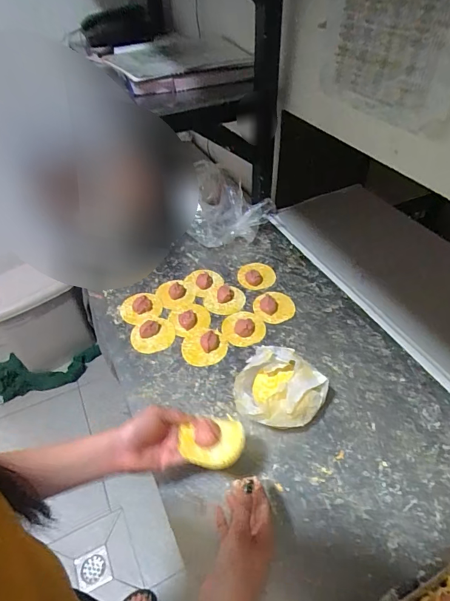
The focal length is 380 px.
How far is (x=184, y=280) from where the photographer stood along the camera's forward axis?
0.822 meters

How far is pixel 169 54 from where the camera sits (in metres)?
0.849

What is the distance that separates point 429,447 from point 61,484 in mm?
504

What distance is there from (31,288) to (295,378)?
1.204m

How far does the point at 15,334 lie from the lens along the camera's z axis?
1.494 meters

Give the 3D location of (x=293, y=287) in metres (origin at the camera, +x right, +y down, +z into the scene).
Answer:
(0.146, -0.028, 0.801)

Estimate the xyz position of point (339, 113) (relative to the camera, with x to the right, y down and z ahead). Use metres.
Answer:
(0.214, -0.349, 0.700)

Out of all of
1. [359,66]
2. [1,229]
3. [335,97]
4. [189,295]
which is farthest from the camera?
[1,229]

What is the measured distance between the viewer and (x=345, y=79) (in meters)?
0.638

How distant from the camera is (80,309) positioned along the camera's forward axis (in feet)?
4.732

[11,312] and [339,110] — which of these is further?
[11,312]

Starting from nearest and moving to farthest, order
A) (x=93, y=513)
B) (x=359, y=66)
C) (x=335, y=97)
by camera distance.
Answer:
1. (x=359, y=66)
2. (x=335, y=97)
3. (x=93, y=513)

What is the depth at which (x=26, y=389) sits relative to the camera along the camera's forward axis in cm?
154.7

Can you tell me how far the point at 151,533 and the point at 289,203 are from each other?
1.091 m

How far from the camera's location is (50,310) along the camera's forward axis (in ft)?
4.754

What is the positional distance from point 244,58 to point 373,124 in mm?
447

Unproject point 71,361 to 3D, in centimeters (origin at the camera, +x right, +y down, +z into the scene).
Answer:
(-65.2, 25.8, 159.2)

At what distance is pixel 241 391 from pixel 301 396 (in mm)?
94

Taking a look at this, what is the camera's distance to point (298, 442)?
569mm

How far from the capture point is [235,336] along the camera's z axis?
2.332 ft

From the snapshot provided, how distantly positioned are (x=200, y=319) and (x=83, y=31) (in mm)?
922

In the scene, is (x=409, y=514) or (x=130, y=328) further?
(x=130, y=328)

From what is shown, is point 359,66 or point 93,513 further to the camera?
point 93,513
